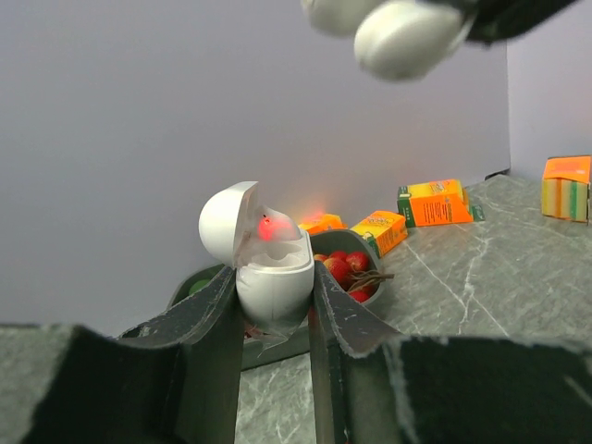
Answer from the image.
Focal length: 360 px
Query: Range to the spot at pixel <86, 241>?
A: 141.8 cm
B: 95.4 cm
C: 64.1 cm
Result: C: 64.1 cm
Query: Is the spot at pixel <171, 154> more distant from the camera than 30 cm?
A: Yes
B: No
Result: A: Yes
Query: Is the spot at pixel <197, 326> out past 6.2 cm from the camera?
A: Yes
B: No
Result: A: Yes
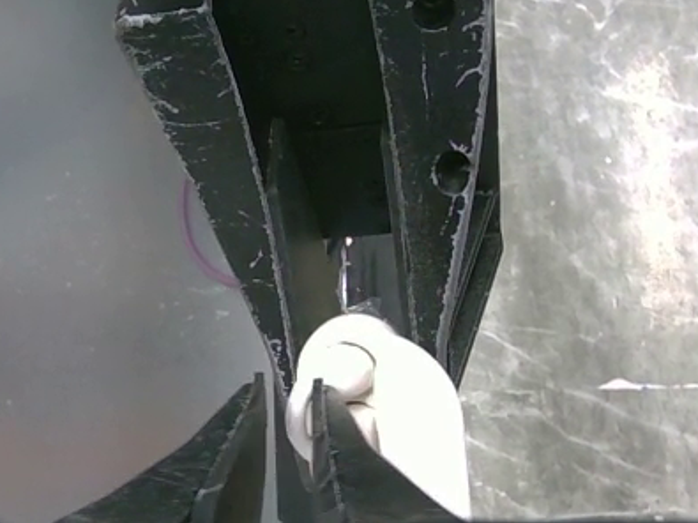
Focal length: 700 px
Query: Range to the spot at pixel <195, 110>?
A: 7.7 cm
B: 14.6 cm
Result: B: 14.6 cm
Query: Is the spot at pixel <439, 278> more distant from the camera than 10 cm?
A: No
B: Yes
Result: B: Yes
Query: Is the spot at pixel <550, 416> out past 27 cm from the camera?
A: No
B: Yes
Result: B: Yes
